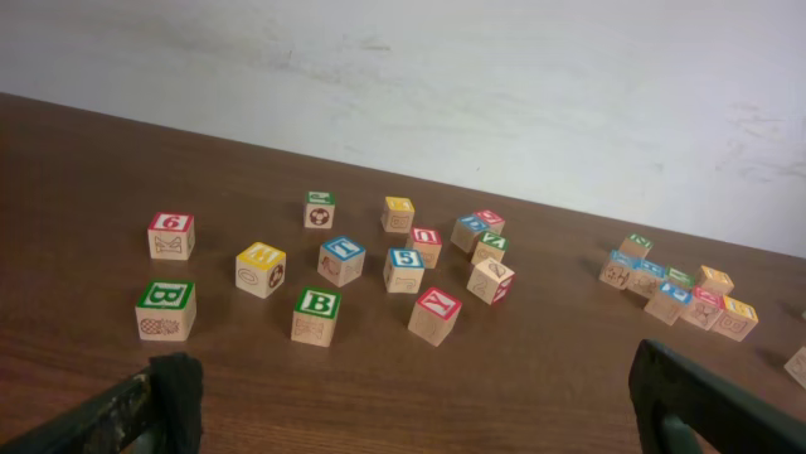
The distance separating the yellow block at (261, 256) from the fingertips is 27 cm.
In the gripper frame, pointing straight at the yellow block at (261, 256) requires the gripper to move down.
